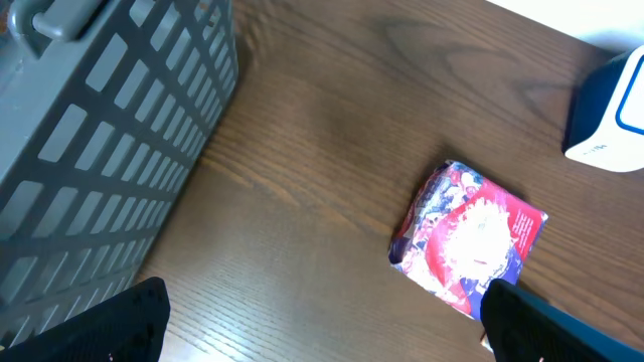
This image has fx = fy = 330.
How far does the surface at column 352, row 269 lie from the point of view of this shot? Its depth is about 37.2 cm.
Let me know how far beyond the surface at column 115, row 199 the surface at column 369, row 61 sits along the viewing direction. That's about 20.9 cm.
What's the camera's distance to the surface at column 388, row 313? About 36.7 cm from the camera.
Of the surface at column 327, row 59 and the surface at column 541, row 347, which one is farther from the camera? It's the surface at column 327, row 59.
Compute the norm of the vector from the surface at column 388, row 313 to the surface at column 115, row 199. 29.5 cm
